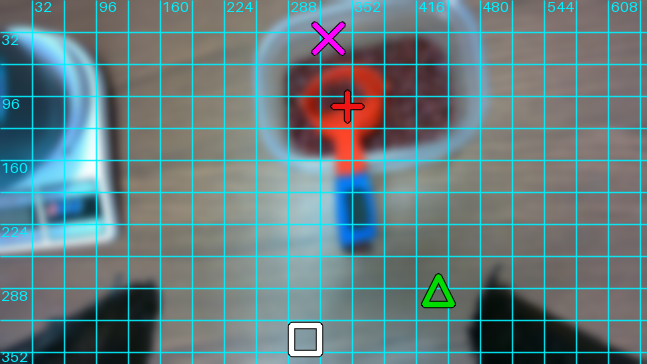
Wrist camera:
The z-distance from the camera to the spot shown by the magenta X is 10.2 inches.
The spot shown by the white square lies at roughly 11.8 inches from the camera.
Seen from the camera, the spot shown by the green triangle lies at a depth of 11.1 inches.
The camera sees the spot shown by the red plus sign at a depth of 10.8 inches.
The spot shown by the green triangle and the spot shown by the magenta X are 9.0 inches apart.
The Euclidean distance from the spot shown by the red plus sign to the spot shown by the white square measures 8.3 inches.
